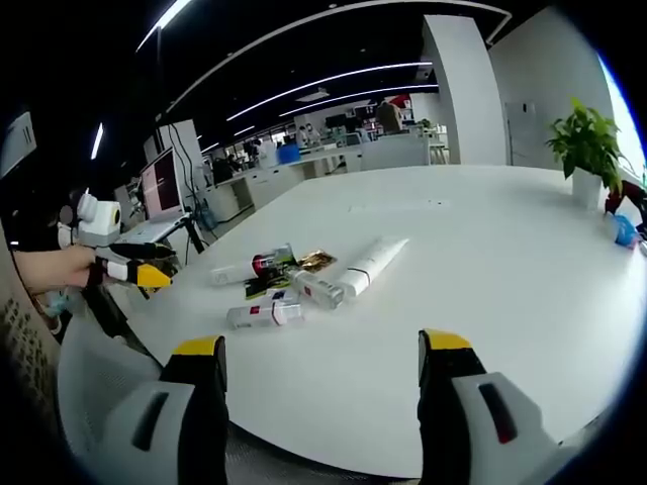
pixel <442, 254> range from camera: 0.33 meters.
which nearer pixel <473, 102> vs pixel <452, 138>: Pixel <473, 102>.
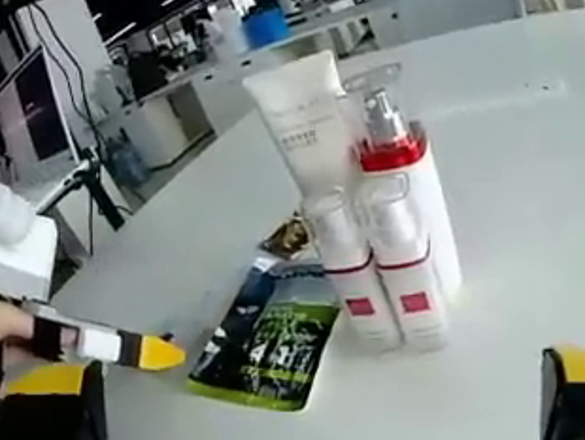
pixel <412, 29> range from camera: 1.13 meters.
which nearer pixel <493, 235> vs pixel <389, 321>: Pixel <389, 321>.
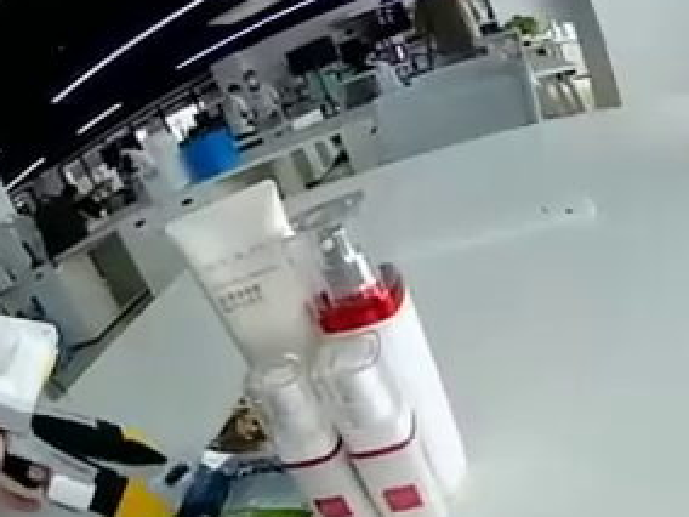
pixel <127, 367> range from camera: 0.63 meters.
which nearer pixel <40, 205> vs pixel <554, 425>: Pixel <554, 425>.
